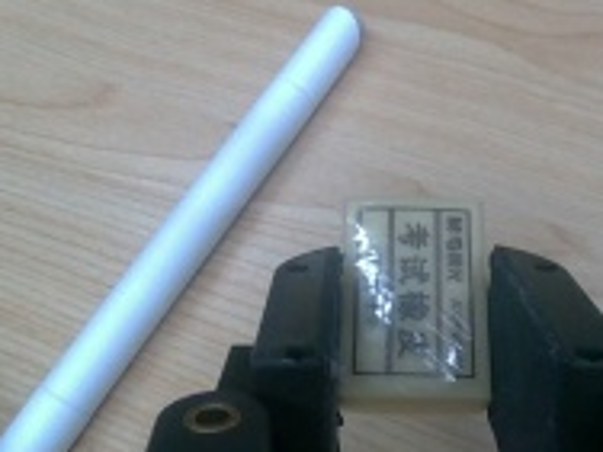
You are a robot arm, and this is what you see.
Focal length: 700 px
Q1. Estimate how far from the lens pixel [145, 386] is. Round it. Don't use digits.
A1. Six inches

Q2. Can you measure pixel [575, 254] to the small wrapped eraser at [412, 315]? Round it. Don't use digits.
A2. Three inches

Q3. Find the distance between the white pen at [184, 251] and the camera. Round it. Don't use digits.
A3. Six inches

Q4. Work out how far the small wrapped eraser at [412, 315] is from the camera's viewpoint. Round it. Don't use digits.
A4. Four inches

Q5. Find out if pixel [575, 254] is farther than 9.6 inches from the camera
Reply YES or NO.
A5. NO

